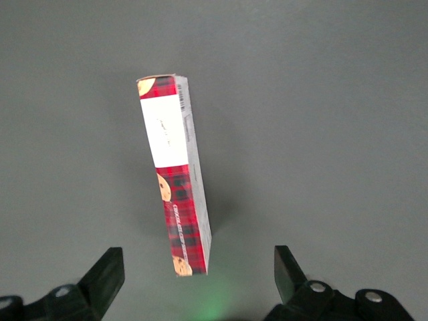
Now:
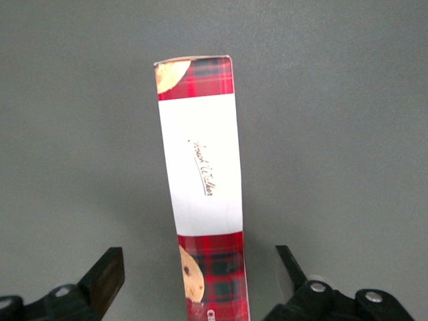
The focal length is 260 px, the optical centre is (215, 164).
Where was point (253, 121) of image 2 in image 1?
[198, 103]
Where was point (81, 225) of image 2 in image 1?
[101, 172]
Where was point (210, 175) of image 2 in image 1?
[168, 136]
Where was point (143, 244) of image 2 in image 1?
[139, 181]
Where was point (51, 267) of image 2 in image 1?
[85, 199]
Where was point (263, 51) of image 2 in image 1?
[200, 59]
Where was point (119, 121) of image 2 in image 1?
[118, 107]
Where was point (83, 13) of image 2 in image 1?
[90, 40]
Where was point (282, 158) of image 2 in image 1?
[218, 124]
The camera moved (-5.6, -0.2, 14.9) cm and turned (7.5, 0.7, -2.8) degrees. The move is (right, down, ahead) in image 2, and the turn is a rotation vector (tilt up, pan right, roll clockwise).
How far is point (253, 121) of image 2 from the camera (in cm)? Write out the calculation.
In image 1: (198, 103)
Lens distortion: small
Without the rotation = (198, 103) rotated by (-7.5, -0.7, 2.8) degrees = (197, 137)
Disparity in x = 197 - 253 = -56 px
Pixels from centre = 197 - 215 = -18 px
Depth = (focal length × move right - pixels from centre × move ahead) / disparity = (260 × (-5.6) - (-18) × 14.9) / (-56) = (-1456 - (-268.2)) / (-56) = -1187.8 / (-56) = 21.2 cm
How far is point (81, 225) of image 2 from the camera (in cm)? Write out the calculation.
In image 1: (101, 172)
Lens distortion: small
Without the rotation = (101, 172) rotated by (-7.5, -0.7, 2.8) degrees = (95, 201)
Disparity in y = 201 - 225 = -24 px
Pixels from centre = 201 - 164 = 37 px
Depth = (focal length × move down - pixels from centre × move ahead) / disparity = (260 × (-0.2) - 37 × 14.9) / (-24) = (-52 - 551.3) / (-24) = -603.3 / (-24) = 25.1 cm
